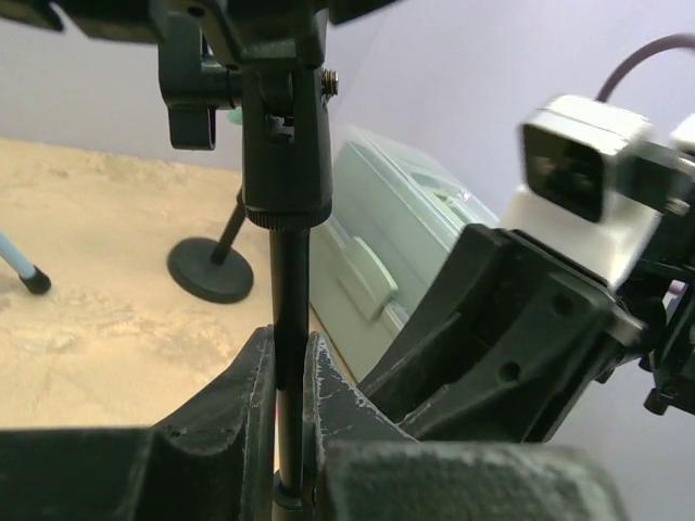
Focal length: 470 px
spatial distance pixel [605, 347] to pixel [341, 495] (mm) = 188
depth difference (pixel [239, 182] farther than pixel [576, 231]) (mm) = 612
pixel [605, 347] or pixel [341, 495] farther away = pixel [605, 347]
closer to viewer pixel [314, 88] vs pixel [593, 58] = pixel [314, 88]
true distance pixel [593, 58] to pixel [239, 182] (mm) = 554
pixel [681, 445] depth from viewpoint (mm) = 552
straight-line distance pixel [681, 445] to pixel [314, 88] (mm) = 646
